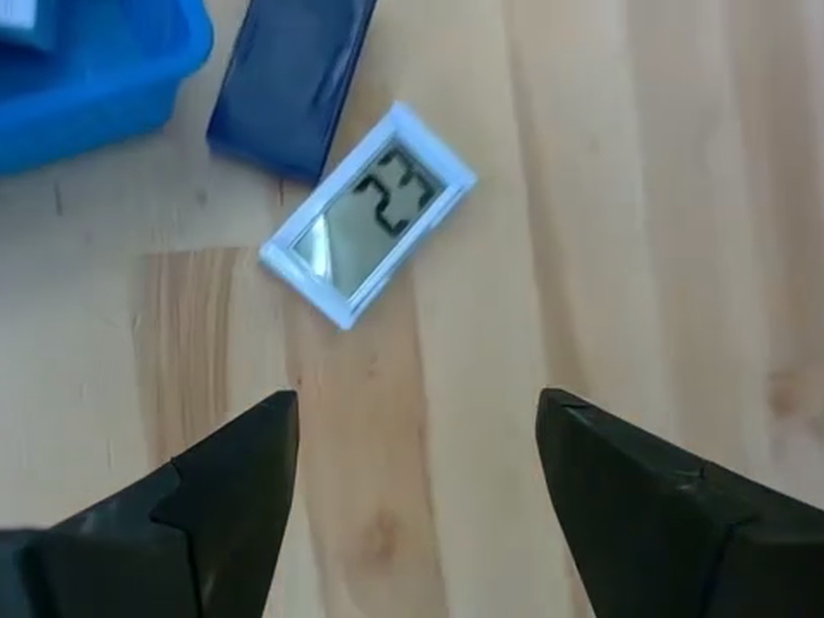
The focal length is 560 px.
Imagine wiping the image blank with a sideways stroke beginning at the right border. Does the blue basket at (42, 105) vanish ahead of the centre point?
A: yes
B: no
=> B: no
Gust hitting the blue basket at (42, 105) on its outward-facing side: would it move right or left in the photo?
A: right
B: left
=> A: right
